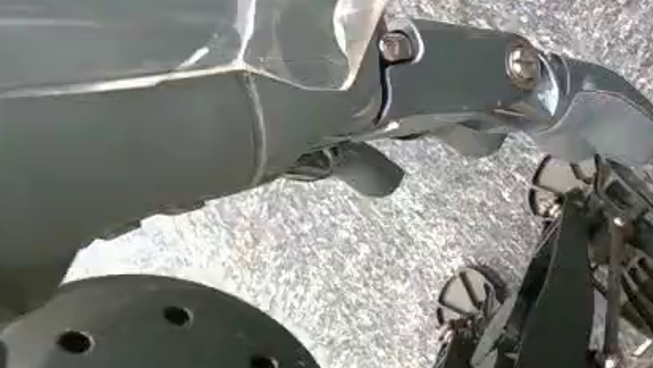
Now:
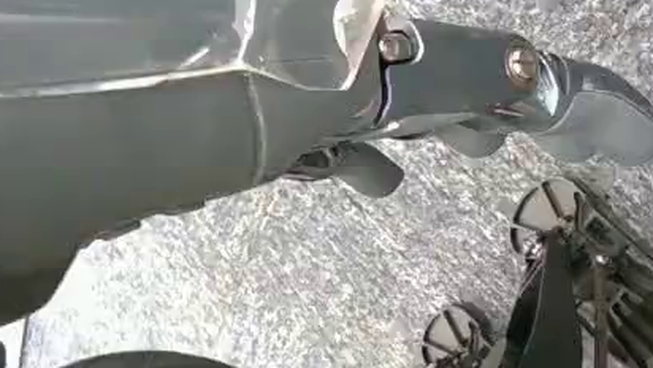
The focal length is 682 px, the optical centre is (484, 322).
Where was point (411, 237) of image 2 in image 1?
[429, 197]
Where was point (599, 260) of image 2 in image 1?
[618, 224]
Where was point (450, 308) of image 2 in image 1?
[466, 270]
